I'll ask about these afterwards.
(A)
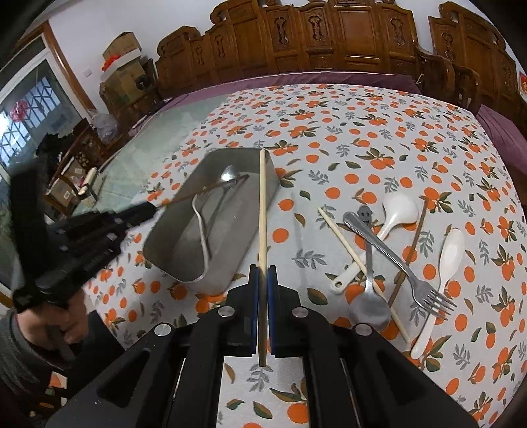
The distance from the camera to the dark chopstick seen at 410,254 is 19.0 centimeters.
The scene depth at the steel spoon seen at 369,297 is 17.1 centimeters.
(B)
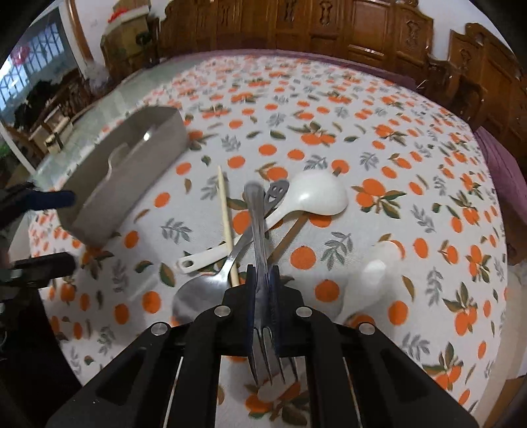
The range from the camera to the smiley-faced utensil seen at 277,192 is 19.3 centimeters.
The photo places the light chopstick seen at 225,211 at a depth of 19.3 centimeters.
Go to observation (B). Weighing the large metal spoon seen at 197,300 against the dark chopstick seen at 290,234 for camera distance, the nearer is the large metal spoon.
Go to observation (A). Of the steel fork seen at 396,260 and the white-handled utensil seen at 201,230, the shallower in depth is the steel fork.
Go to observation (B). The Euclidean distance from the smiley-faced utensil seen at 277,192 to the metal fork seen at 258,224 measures 4.2 centimeters.
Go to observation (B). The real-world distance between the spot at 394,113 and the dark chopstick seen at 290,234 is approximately 31.8 centimeters.
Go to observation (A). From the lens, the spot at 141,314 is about 24.4 centimeters away.
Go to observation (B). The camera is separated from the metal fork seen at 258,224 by 16.8 centimeters.
